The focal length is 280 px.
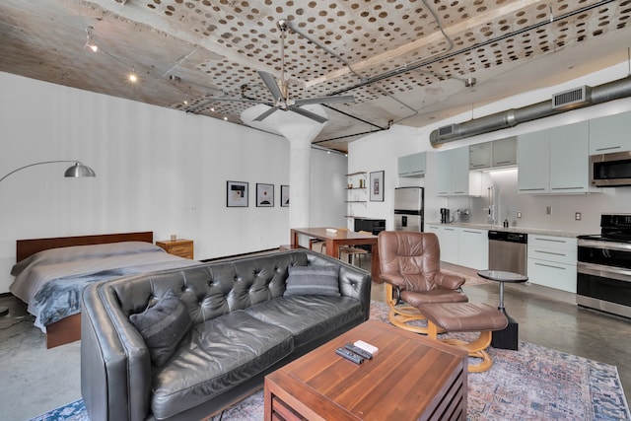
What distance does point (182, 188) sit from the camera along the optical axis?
5.77 m

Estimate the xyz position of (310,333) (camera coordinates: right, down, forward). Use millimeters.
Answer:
(-41, 935, 2125)

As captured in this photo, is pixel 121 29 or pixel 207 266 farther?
pixel 121 29

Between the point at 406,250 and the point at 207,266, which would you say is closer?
the point at 207,266

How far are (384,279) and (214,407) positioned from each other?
2057mm

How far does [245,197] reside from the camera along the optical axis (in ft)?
22.7

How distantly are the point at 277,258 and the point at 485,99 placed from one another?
4.50 metres

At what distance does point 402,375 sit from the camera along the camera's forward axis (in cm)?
145

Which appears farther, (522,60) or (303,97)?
(303,97)

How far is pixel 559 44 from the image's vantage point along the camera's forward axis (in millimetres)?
3035

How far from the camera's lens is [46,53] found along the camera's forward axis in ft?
11.3

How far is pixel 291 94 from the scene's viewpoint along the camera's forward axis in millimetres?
4633

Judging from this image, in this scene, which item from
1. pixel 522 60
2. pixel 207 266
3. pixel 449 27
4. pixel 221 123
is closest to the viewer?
pixel 207 266

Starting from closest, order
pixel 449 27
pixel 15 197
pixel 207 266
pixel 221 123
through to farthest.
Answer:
pixel 207 266
pixel 449 27
pixel 15 197
pixel 221 123

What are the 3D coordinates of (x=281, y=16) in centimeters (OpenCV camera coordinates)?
(-33, -188, 271)

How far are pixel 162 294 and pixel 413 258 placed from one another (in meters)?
2.68

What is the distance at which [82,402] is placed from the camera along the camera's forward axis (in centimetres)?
190

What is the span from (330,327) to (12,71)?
5.49 meters

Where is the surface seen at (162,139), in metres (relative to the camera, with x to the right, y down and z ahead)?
(-2.98, -1.38, 5.45)

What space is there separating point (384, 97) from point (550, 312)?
12.5 ft

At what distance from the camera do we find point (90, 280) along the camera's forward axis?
2855 millimetres

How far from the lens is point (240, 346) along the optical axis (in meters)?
1.77

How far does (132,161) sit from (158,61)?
222cm
